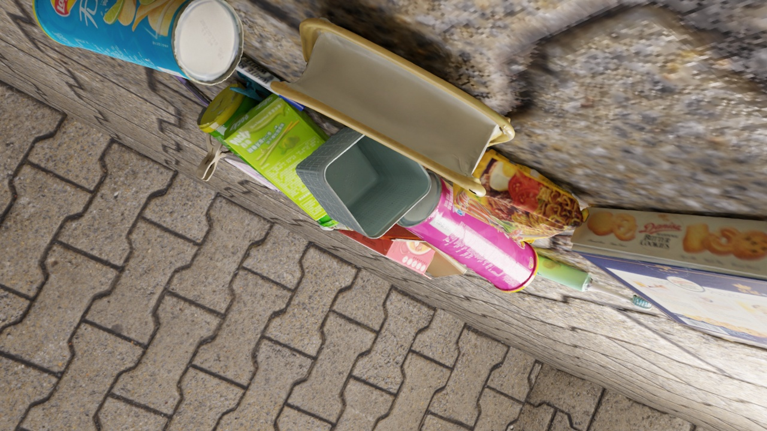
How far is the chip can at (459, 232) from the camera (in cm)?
65.1
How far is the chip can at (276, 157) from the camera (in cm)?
69.3
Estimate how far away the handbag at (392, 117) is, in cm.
42.9
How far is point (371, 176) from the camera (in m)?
0.53
